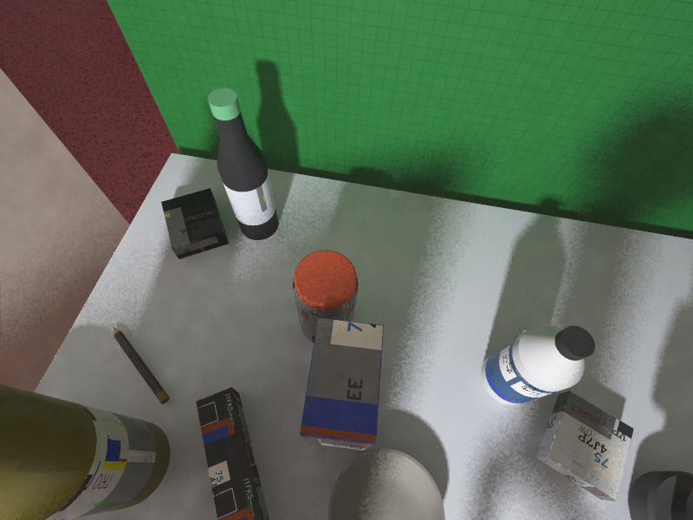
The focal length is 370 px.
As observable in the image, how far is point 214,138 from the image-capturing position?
65.2cm

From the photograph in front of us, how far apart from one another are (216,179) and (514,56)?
473 mm

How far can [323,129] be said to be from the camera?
1.939 ft

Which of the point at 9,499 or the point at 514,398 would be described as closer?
the point at 9,499

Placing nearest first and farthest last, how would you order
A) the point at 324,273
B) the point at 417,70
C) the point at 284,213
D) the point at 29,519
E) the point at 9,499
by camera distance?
1. the point at 9,499
2. the point at 29,519
3. the point at 324,273
4. the point at 417,70
5. the point at 284,213

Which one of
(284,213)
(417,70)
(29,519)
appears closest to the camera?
(29,519)

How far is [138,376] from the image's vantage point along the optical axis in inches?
18.46

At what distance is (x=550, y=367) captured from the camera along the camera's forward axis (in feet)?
1.193

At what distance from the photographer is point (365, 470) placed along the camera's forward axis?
1.372ft

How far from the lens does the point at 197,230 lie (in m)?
0.544

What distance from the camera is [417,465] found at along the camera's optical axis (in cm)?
40.5

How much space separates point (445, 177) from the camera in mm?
632

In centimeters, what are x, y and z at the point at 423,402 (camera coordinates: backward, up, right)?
(-46.6, -17.9, 9.6)

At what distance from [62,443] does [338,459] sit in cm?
27.7

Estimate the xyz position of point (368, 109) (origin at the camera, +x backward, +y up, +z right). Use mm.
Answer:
(-544, 220, 32)

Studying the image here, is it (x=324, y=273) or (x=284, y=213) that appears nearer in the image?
(x=324, y=273)

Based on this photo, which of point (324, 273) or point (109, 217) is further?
point (109, 217)

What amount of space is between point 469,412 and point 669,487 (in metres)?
0.212

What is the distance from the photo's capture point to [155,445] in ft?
1.298

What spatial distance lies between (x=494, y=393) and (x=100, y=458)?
41.7 centimetres

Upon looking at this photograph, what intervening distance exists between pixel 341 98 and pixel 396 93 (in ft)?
0.260

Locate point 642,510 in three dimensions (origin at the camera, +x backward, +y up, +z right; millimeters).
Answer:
(-398, -269, 317)

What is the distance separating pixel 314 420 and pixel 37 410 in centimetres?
19.1
